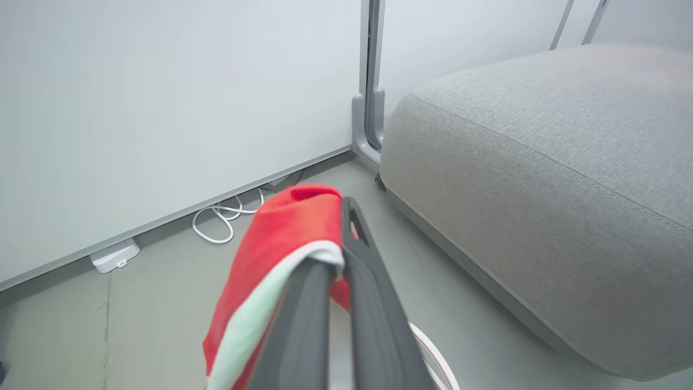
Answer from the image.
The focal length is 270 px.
Prompt: Camera-wise, the point at (x=554, y=153) or the point at (x=259, y=132), which is closer?
Response: I'd say the point at (x=554, y=153).

Prompt: Is the point at (x=455, y=350) in front of the point at (x=295, y=87), as seen from the camera? (Y/N)
Response: Y

Prompt: Compute the depth of the point at (x=151, y=249) in camera coordinates.
Response: Close to 25.6 in.

Prompt: How do the point at (x=384, y=190) and the point at (x=550, y=376) compare, which is closer to the camera?
Response: The point at (x=550, y=376) is closer.

Prompt: Measure the straight-line distance from the point at (x=259, y=132) to the point at (x=151, y=249).
Response: Approximately 15.8 in.

